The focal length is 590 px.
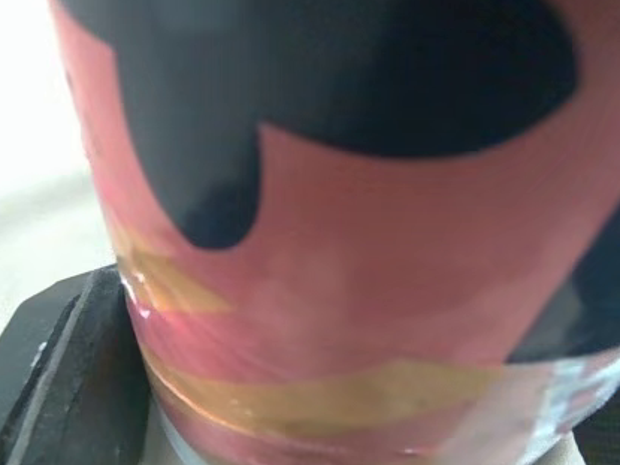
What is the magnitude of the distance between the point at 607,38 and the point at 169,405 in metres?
0.06

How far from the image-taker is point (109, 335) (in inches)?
2.78

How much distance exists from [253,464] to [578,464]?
0.05 m

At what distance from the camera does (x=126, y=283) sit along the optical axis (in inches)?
2.47

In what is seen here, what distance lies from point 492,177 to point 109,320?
4.9cm

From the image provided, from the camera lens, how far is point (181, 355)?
0.201 feet

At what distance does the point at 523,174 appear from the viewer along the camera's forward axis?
1.83 inches

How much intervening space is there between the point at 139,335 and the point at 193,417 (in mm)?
12

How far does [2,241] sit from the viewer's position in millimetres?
106

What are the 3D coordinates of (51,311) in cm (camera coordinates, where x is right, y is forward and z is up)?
(-3.1, 6.9, -1.0)

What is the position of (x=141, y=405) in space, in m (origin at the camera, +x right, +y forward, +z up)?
(-0.024, 0.081, -0.024)

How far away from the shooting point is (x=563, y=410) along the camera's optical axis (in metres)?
0.06

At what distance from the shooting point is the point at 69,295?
72mm

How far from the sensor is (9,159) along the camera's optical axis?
116mm

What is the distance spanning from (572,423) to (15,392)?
2.45 inches

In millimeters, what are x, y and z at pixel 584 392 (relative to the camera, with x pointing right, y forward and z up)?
(29, 62, -17)

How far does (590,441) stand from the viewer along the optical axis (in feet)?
0.26
